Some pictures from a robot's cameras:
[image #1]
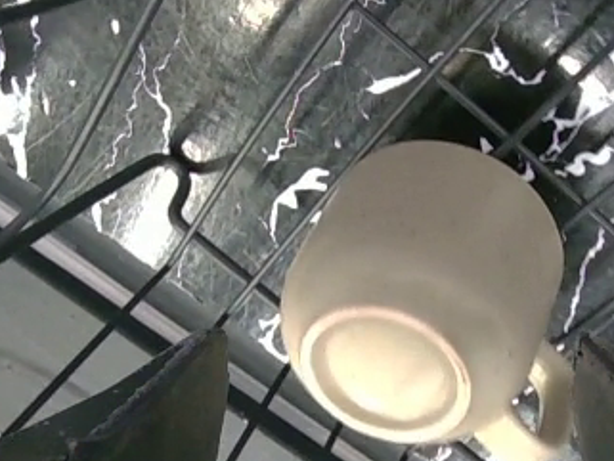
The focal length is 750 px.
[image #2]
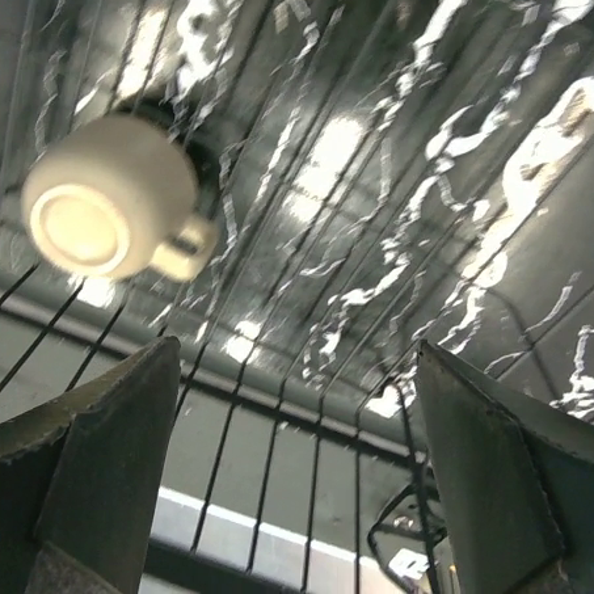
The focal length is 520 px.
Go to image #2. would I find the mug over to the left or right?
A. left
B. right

A.

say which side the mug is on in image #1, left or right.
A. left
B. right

B.

